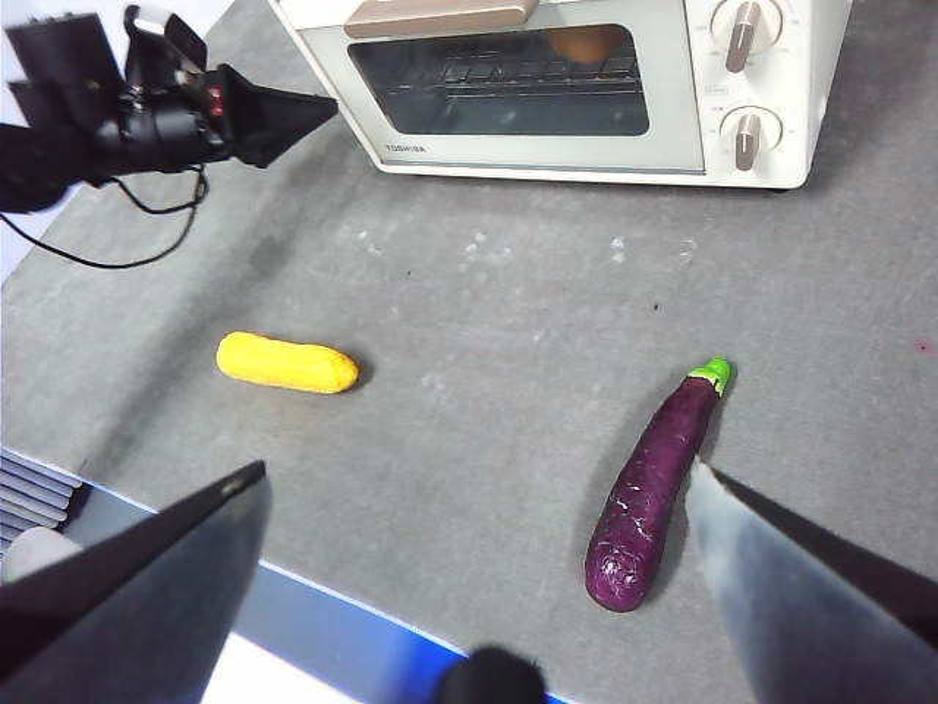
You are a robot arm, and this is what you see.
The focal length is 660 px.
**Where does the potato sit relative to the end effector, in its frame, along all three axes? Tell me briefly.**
Travel 6.8 centimetres to the right, 10.0 centimetres up and 34.3 centimetres forward.

